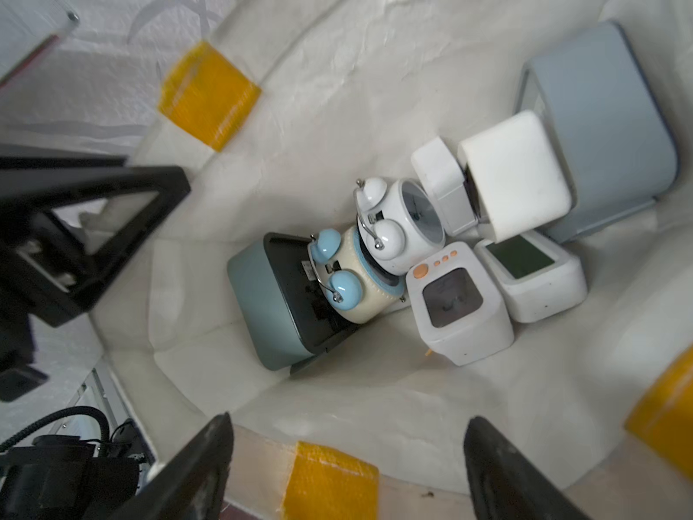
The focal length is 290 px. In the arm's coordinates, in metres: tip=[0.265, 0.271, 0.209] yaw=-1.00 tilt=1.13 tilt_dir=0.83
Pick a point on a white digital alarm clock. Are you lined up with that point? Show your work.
White digital alarm clock: pixel (535, 271)
Spot straight below the gripper: (418, 446)
Error right in the picture: about 0.084 m
Error up in the picture: about 0.101 m
Picture right, in the arm's axes = (cos(yaw), sin(yaw)) = (cos(-1.00), sin(-1.00)) = (0.540, -0.841)
Picture up, in the arm's axes = (-sin(yaw), cos(yaw)) = (0.841, 0.540)
Move = error right * picture right + error up * picture up = 0.084 * (0.540, -0.841) + 0.101 * (0.841, 0.540) = (0.130, -0.016) m
Goal = tip + move = (0.265, 0.271) + (0.130, -0.016) = (0.395, 0.255) m
Distance to move = sqrt(0.130^2 + (-0.016)^2) = 0.131 m
Lined up (within 0.02 m)? 0.131 >= 0.02, so no
